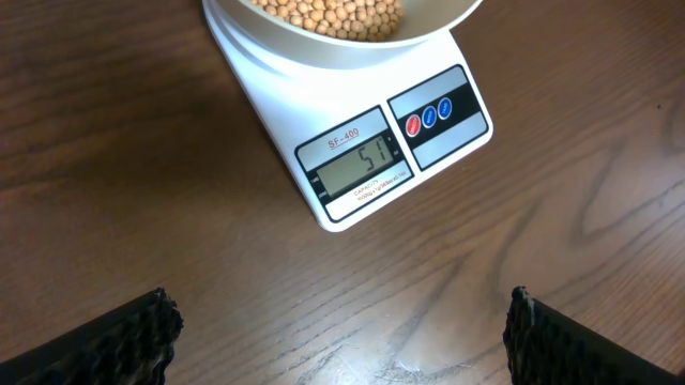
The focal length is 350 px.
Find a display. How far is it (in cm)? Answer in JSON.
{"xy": [369, 156], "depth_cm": 23.1}
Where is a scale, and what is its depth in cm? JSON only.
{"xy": [371, 126], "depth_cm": 23.2}
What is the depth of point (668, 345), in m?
0.296
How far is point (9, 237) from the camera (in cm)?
19.2
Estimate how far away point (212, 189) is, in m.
0.221
